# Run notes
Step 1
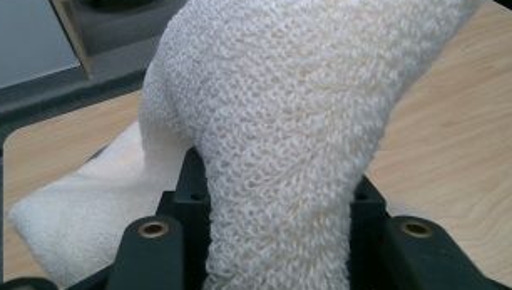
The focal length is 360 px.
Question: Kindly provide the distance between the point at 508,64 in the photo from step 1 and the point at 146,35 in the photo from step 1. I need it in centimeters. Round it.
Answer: 144 centimeters

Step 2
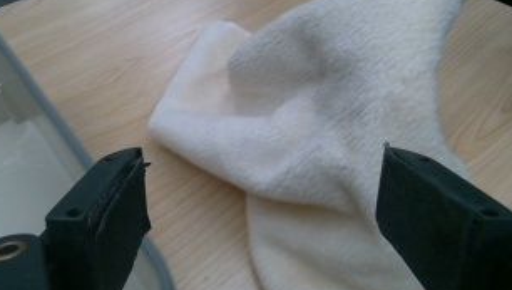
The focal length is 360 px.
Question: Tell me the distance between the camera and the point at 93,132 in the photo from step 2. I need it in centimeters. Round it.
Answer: 30 centimeters

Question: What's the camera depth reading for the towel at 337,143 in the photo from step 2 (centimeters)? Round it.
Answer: 19 centimeters

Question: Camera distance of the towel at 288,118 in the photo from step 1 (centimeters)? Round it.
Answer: 8 centimeters

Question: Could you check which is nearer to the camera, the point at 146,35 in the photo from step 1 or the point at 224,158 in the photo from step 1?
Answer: the point at 224,158 in the photo from step 1

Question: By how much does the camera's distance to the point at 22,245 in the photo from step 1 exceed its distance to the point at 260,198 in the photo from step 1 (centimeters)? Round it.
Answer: 29 centimeters

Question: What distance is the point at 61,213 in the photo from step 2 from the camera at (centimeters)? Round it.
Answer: 6 centimeters

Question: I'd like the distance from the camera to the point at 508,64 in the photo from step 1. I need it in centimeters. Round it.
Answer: 54 centimeters

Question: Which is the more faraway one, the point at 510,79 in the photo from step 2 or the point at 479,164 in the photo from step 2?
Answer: the point at 510,79 in the photo from step 2

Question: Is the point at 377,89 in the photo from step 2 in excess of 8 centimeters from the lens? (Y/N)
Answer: Y

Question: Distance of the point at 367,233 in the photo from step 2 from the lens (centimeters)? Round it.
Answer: 20 centimeters

